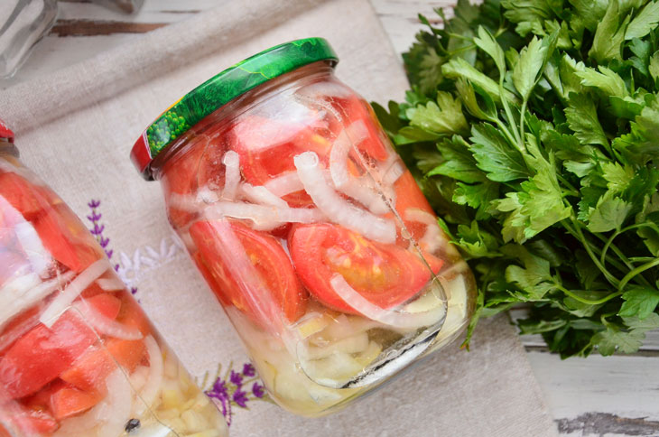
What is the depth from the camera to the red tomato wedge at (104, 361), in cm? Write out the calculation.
Edge pixels: (62, 381), (145, 345)
Actual size across the view: about 2.9 cm
Apparent size = sqrt((145 - 62)^2 + (381 - 345)^2) = 90 px
Focal length: about 1210 px
Distance from the camera = focal length * actual size / apparent size = 1210 * 2.9 / 90 = 39.0 cm
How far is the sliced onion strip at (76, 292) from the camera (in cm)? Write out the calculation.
Edge pixels: (41, 322), (105, 260)
Actual size across the view: about 2.9 cm
Apparent size = sqrt((105 - 41)^2 + (322 - 260)^2) = 89 px
Distance from the camera = focal length * actual size / apparent size = 1210 * 2.9 / 89 = 39.4 cm
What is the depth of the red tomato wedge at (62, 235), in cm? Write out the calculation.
Edge pixels: (42, 212), (86, 268)
Actual size across the view: about 2.3 cm
Apparent size = sqrt((86 - 42)^2 + (268 - 212)^2) = 71 px
Distance from the camera = focal length * actual size / apparent size = 1210 * 2.3 / 71 = 39.2 cm
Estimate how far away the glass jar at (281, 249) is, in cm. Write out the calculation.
Edge pixels: (217, 75), (397, 373)
Actual size across the view: about 11.3 cm
Apparent size = sqrt((397 - 217)^2 + (373 - 75)^2) = 348 px
Distance from the camera = focal length * actual size / apparent size = 1210 * 11.3 / 348 = 39.3 cm
